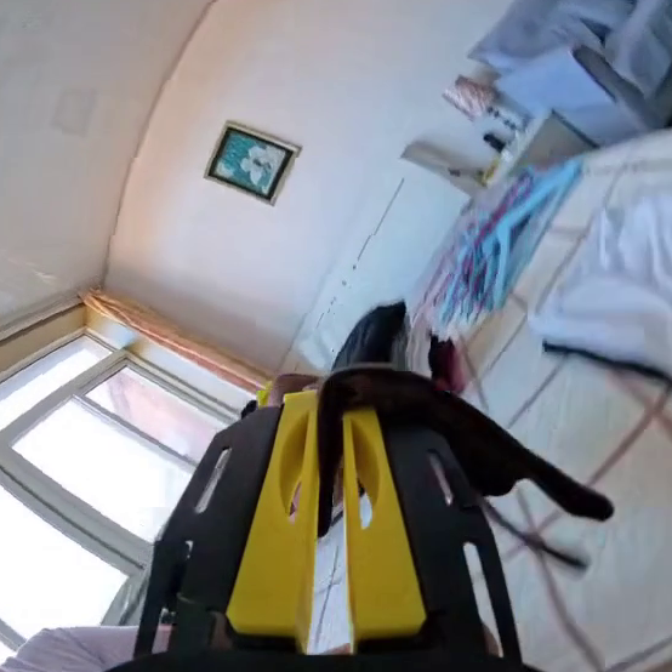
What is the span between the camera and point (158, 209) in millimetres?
2982

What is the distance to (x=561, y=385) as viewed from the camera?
471 millimetres

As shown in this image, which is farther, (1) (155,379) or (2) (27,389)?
(1) (155,379)

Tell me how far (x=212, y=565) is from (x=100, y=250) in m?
3.88

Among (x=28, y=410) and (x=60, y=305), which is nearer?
(x=28, y=410)

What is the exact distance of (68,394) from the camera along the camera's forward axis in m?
2.27

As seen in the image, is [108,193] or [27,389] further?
[108,193]

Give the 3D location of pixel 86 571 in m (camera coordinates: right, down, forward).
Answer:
(-1.525, 1.272, 1.362)

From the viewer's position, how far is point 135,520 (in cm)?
177.8

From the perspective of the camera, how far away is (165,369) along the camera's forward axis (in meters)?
3.12

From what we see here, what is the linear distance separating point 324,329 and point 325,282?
417mm

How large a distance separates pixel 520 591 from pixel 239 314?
312.2cm

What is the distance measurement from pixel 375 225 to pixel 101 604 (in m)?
3.27

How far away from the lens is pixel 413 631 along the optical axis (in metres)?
0.05

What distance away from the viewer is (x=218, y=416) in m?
3.05

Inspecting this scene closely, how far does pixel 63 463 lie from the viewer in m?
1.84

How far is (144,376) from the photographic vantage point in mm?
3017

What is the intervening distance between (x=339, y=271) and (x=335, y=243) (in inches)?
9.26

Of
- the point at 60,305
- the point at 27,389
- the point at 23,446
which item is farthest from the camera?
the point at 60,305

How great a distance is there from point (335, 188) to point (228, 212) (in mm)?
928

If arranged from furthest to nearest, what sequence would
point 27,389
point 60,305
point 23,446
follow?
point 60,305
point 27,389
point 23,446

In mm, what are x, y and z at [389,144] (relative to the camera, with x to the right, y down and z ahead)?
(418, -1545, 2608)

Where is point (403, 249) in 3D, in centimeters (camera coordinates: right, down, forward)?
(53.6, -71.7, 279.8)
